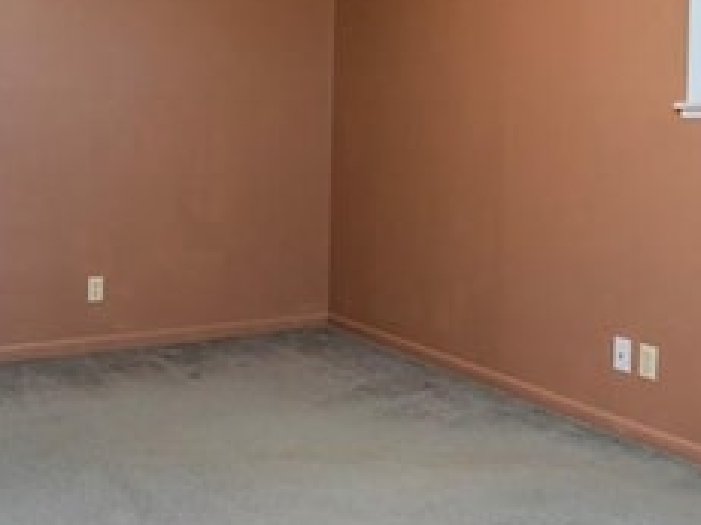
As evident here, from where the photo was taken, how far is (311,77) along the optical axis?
4865 mm

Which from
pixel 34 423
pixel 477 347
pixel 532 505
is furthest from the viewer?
pixel 477 347

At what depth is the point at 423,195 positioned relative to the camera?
14.3 ft

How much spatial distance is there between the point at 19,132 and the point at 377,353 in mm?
1933

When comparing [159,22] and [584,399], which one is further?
[159,22]

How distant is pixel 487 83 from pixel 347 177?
3.82 feet

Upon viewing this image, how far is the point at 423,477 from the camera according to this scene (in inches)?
119

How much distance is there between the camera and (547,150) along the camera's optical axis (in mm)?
3647

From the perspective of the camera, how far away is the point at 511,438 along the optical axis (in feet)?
11.1

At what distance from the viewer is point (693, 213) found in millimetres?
3116

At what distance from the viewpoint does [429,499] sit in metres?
2.86

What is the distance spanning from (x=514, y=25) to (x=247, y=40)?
1.50 m

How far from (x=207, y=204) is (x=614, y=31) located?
2200mm

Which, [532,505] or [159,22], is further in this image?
[159,22]

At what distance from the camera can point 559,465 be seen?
3.14m

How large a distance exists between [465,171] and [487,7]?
0.71 metres

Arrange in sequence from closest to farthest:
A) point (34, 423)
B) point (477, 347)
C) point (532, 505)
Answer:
point (532, 505) → point (34, 423) → point (477, 347)

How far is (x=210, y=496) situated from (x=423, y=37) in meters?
2.37

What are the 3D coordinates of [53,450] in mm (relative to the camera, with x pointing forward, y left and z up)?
(3152, 977, -602)

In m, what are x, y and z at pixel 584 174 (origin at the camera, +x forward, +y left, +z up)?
(3.50, -0.87, 0.34)

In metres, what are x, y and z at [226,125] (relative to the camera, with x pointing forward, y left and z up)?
(4.65, 0.63, 0.70)

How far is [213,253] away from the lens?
4.69m
